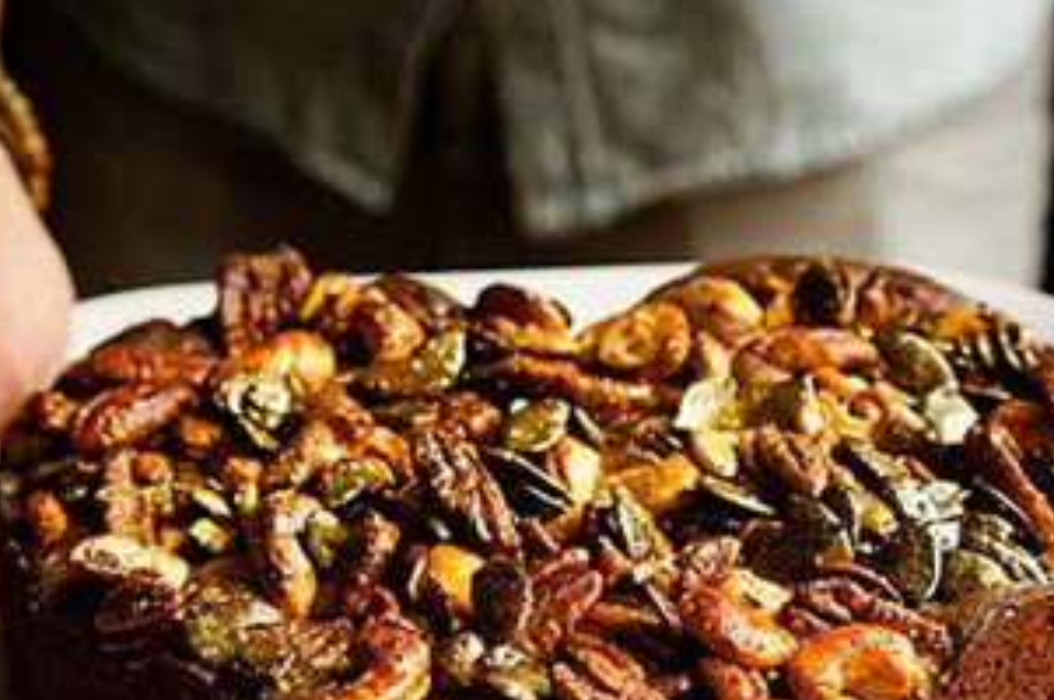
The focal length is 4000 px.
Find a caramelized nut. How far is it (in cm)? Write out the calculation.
Location: (856, 666)
Opposite edges: (786, 670), (922, 666)
Span in the image = sqrt((922 - 786)^2 + (670 - 666)^2) = 136 px
Actual span ≈ 2.5 cm
Depth = focal length * actual span / span in the image = 4000 * 2.5 / 136 = 73.5 cm
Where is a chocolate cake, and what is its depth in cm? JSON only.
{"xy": [562, 628], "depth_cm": 74.7}
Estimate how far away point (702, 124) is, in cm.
101.7
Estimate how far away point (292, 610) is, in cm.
76.0
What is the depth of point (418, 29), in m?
0.997
